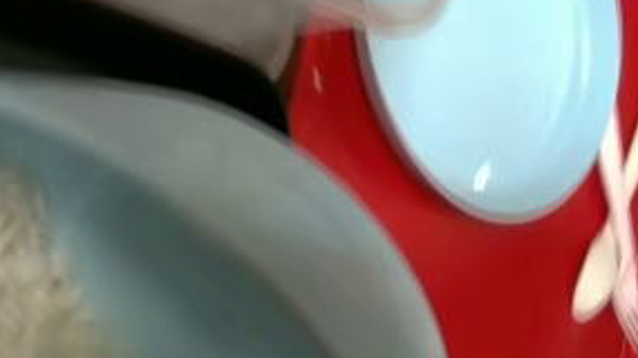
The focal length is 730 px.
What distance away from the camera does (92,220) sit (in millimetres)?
112

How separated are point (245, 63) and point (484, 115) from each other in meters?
0.157

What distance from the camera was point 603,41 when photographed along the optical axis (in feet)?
1.299

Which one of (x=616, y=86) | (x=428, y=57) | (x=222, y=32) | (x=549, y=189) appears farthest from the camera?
(x=616, y=86)

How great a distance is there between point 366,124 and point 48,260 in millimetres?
216

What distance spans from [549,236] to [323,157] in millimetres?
158

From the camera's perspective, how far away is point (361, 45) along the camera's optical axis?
30.8 centimetres

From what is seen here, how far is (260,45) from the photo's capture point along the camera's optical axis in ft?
0.913

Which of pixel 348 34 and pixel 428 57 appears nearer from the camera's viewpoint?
pixel 348 34

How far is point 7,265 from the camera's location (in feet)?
0.378

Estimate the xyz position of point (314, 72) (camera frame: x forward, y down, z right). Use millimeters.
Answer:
(304, -43, -1)

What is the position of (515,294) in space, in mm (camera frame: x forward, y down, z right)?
(377, 62, 105)

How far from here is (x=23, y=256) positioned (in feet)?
0.377

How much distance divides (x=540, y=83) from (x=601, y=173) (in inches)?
2.86

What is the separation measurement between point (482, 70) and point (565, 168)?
2.80 inches

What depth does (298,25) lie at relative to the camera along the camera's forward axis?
0.954 feet

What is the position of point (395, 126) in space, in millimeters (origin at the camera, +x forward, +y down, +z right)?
(313, -22, 33)

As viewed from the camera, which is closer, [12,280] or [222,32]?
[12,280]

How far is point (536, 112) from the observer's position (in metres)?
0.383

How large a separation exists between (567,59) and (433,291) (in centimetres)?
15.7

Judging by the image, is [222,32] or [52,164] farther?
[222,32]

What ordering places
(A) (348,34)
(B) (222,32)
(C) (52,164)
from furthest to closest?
1. (A) (348,34)
2. (B) (222,32)
3. (C) (52,164)

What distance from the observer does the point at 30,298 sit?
4.56 inches
